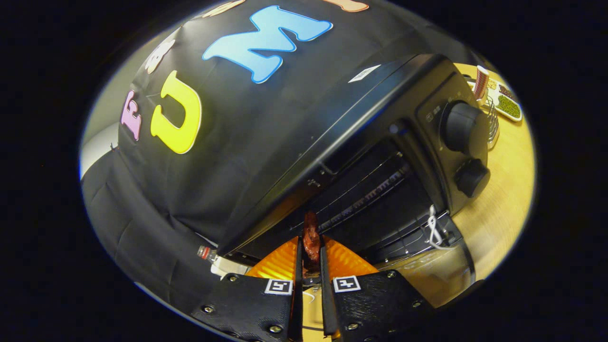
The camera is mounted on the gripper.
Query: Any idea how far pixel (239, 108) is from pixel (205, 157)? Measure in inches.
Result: 10
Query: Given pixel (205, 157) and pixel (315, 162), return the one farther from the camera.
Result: pixel (205, 157)
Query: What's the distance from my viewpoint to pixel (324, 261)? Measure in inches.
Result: 4
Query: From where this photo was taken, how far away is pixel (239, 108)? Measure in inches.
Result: 15
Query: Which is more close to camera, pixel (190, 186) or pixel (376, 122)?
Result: pixel (376, 122)
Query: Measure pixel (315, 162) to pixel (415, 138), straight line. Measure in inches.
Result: 2
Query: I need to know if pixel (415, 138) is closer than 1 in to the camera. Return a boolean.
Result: False
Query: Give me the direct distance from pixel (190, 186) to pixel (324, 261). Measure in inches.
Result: 27
